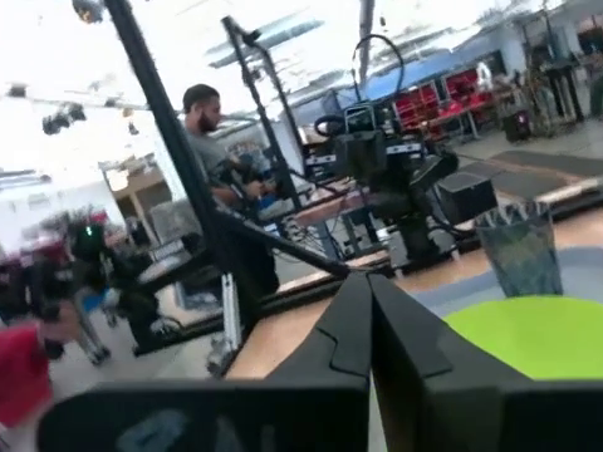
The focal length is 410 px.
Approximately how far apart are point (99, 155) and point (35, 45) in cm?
126.9

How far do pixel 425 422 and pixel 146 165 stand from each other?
542.6cm

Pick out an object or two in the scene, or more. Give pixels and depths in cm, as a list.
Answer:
- cup [520, 251]: 46.0 cm
- plate [558, 338]: 38.2 cm

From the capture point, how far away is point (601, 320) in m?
0.367

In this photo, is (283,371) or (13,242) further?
(13,242)

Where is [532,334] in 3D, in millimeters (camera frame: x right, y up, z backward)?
(245, -115, -408)

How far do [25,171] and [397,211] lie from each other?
489.5 centimetres

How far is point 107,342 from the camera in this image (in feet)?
13.612

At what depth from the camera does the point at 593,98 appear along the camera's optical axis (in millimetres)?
5061

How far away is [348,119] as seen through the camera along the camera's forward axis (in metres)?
0.643

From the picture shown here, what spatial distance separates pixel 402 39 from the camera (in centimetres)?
527.0

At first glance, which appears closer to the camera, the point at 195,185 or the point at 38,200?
the point at 195,185

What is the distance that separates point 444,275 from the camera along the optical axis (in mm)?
677

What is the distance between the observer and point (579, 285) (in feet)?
1.539

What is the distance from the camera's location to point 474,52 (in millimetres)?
5240

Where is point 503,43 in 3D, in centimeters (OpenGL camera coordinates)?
(269.7, 244.7, -516.3)

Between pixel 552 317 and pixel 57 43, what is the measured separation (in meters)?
5.535

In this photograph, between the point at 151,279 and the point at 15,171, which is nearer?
the point at 151,279
